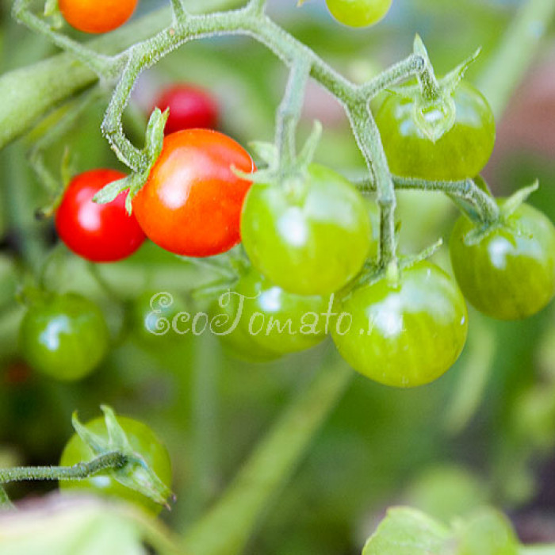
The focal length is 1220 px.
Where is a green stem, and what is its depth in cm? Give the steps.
Pixel: (379, 176)
Opposite edges: (360, 105), (395, 263)
Apparent size = √((395 - 360)² + (263 - 105)²) = 162 px
Actual size ≈ 2.4 cm
Distance from the camera = focal length · actual size / apparent size = 1220 · 2.4 / 162 = 18.1 cm
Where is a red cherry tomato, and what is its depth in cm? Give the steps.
Pixel: (195, 194)
Opposite edges: (174, 251), (216, 131)
Apparent size = √((216 - 174)² + (251 - 131)²) = 127 px
Actual size ≈ 1.9 cm
Distance from the camera = focal length · actual size / apparent size = 1220 · 1.9 / 127 = 18.3 cm
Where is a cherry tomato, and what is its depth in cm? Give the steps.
Pixel: (403, 327)
Opposite edges: (339, 350), (465, 304)
Apparent size = √((465 - 339)² + (350 - 304)²) = 134 px
Actual size ≈ 2.0 cm
Distance from the camera = focal length · actual size / apparent size = 1220 · 2.0 / 134 = 18.2 cm
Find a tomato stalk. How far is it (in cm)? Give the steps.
Pixel: (290, 115)
Opposite edges: (281, 175), (300, 59)
Apparent size = √((300 - 281)² + (175 - 59)²) = 118 px
Actual size ≈ 1.6 cm
Distance from the camera = focal length · actual size / apparent size = 1220 · 1.6 / 118 = 16.5 cm
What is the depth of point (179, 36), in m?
0.187
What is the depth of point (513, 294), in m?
0.209
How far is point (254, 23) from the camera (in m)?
0.187
